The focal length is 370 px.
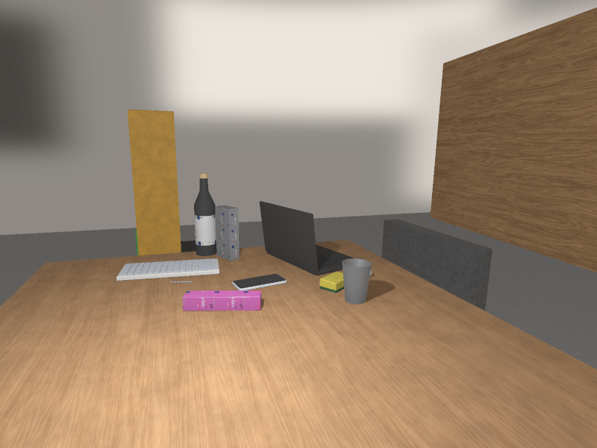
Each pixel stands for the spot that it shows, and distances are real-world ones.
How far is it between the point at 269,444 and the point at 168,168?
6.891ft

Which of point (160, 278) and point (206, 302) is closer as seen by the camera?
point (206, 302)

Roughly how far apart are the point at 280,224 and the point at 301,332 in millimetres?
529

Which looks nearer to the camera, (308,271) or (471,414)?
(471,414)

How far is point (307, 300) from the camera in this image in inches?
38.87

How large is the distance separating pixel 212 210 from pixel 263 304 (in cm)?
52.4

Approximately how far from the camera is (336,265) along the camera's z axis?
1.25 meters

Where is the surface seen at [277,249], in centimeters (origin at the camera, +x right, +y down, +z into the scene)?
(-7.4, 9.3, 134.1)

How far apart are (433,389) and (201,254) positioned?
963mm

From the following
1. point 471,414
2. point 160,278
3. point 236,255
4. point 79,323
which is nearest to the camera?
point 471,414

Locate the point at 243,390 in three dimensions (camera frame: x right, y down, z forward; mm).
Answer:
(-92, 277, 621)

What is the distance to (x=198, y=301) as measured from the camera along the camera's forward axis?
0.91 m

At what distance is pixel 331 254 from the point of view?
136.7cm

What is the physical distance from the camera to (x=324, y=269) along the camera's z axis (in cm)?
120.6

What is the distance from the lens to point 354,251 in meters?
1.46

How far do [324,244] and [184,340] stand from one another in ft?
2.87

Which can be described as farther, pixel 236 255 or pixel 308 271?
pixel 236 255

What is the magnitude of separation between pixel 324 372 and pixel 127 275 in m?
0.73

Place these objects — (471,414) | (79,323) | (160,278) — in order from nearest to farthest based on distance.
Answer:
(471,414) < (79,323) < (160,278)

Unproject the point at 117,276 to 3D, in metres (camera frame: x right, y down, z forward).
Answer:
(-0.540, 0.157, 1.109)

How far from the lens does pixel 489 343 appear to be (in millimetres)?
779

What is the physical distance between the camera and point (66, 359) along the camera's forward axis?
0.70 meters

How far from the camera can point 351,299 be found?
3.171 feet
